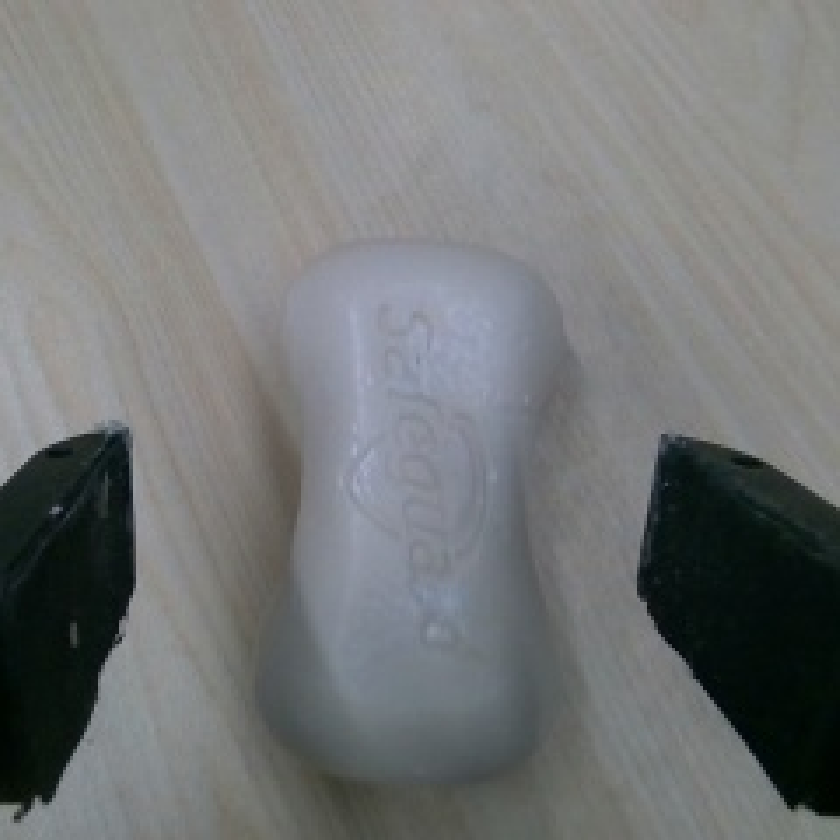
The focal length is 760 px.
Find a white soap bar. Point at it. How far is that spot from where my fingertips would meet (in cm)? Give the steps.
Where the fingertips would meet: pixel (373, 463), depth ≈ 11.2 cm
White soap bar: pixel (411, 666), depth ≈ 11.8 cm
Forward = object depth − fingertip depth = 11.8 − 11.2 = 0.6 cm
Right of the fingertips ≈ 0.6 cm
Down from the fingertips ≈ 3.2 cm
Total distance = √(forward² + right² + down²) = √(0.6² + 0.6² + 3.2²) = 3.3 cm
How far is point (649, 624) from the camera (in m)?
0.149
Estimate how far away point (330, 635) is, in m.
0.120
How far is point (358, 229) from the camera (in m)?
0.165
